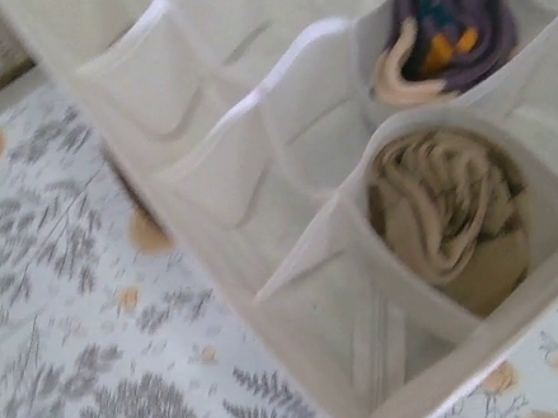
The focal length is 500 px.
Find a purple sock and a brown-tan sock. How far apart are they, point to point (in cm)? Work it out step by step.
Purple sock: pixel (453, 24), depth ≈ 21.2 cm
Brown-tan sock: pixel (453, 215), depth ≈ 19.9 cm
Offset in the image plane ≈ 8.5 cm
Depth offset = 21.2 − 19.9 = 1.3 cm
Straight-line distance = √(offset in the image plane² + depth offset²) = √(8.5² + 1.3²) = 8.6 cm
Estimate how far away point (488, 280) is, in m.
0.212
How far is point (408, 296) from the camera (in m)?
0.229
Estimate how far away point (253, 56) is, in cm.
28.6
